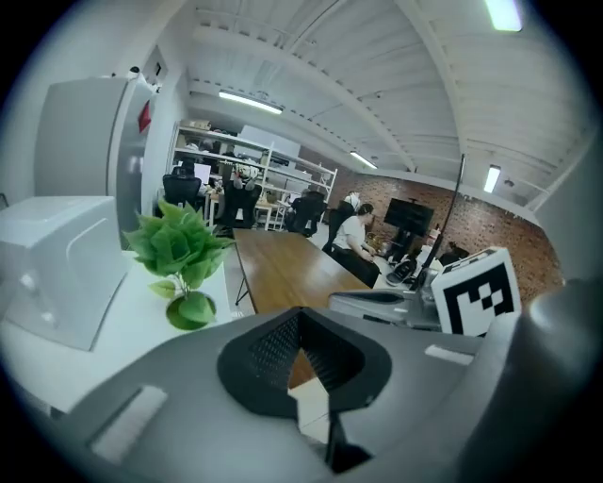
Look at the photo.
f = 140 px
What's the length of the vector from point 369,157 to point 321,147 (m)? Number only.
1.60

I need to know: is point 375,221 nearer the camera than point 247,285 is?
no

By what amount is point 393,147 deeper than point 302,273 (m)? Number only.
2.03

